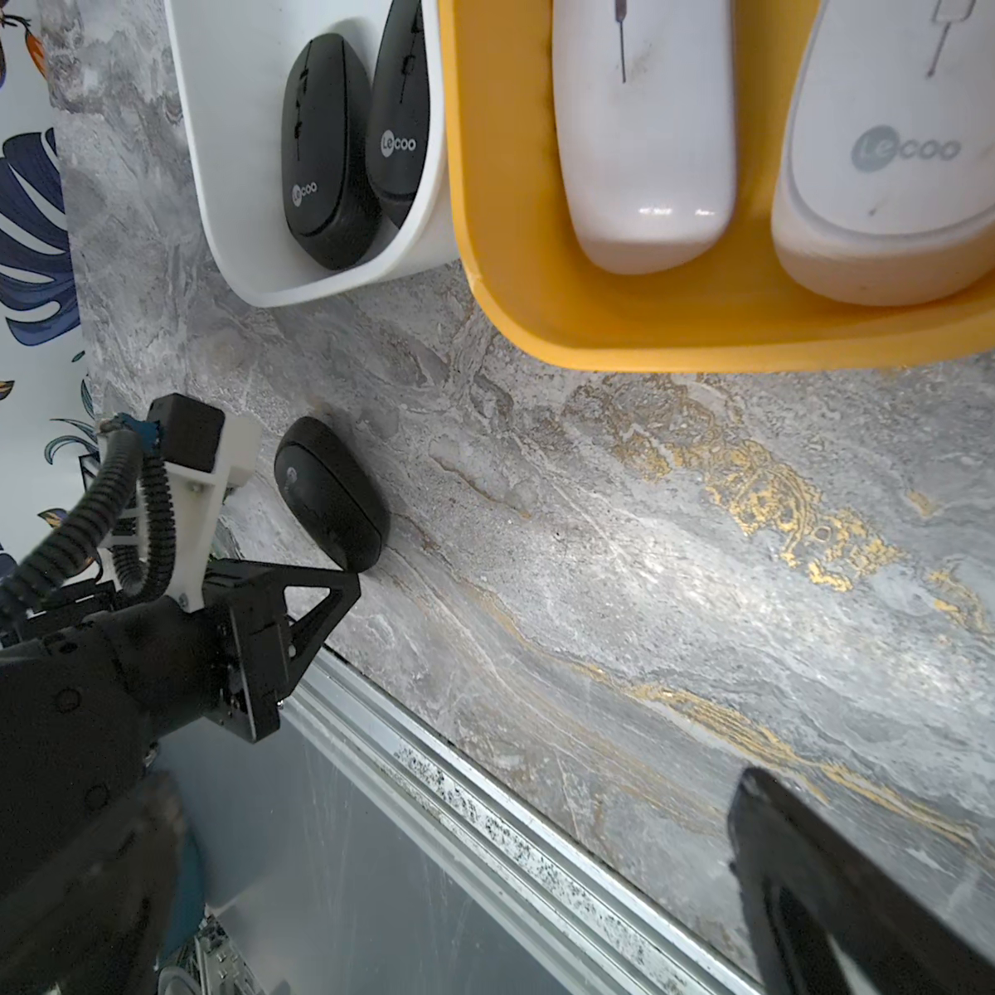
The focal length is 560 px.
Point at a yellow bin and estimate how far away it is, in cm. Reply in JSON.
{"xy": [678, 308], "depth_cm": 19.4}
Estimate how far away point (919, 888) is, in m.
0.190
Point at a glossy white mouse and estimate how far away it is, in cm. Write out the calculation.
Position in the image: (645, 88)
Opposite edges: (558, 138), (734, 132)
Size in the image = sqrt((734 - 558)**2 + (138 - 132)**2) = 176 px
Real size ~ 5.3 cm
Depth = focal length * real size / size in the image = 560 * 5.3 / 176 = 16.9 cm
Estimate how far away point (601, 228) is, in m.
0.182
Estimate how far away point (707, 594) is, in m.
0.217
